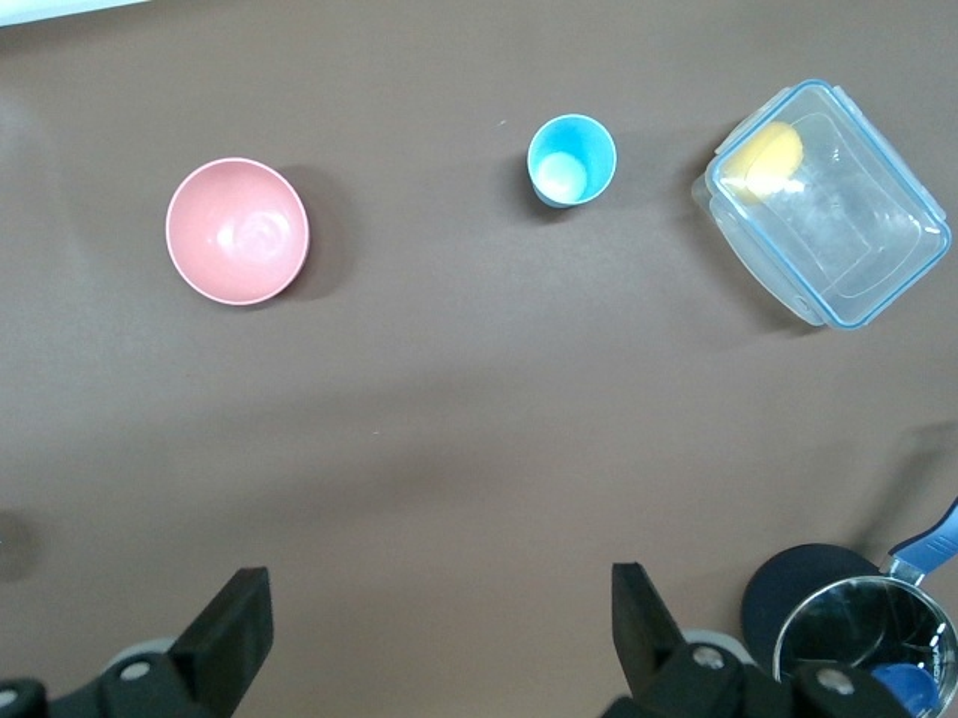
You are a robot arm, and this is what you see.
The z-distance from the camera to the bright blue cup at <571, 150> is 56 centimetres.
The bright blue cup at <571, 150> is approximately 8 centimetres in width.
